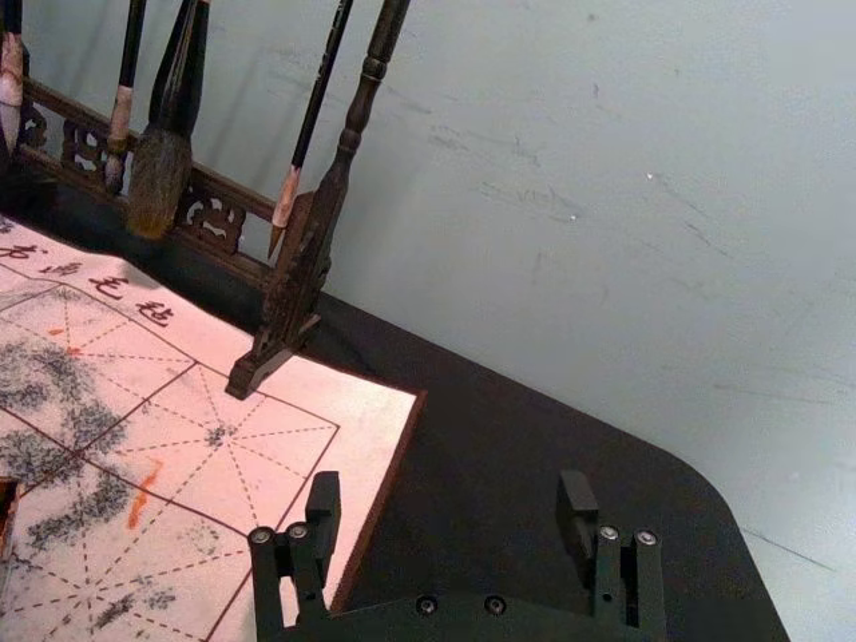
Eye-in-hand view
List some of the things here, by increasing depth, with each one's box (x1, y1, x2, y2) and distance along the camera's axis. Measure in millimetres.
1. white calligraphy practice mat: [0, 217, 419, 642], 251 mm
2. calligraphy brush: [126, 0, 210, 239], 308 mm
3. calligraphy brush: [104, 0, 146, 194], 321 mm
4. dark wooden brush rack: [13, 0, 409, 399], 434 mm

